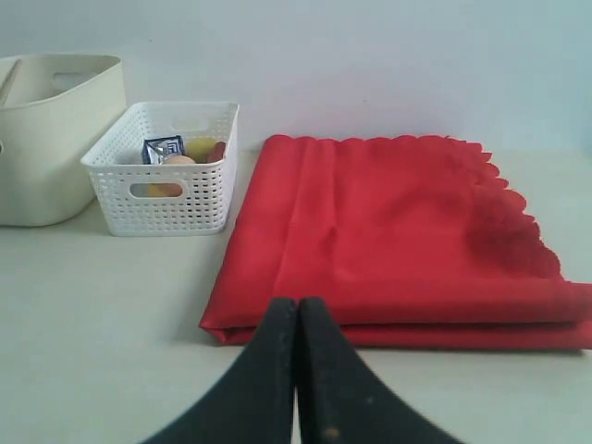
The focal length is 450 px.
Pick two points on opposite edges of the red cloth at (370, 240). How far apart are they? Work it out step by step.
True size ≈ 29.9 cm
Edge pixels: (231, 237), (546, 245)
Size in pixels = √((546 − 231)² + (245 − 237)²) = 315 px
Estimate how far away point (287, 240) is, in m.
0.470
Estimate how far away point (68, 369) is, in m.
0.344
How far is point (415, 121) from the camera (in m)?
0.680
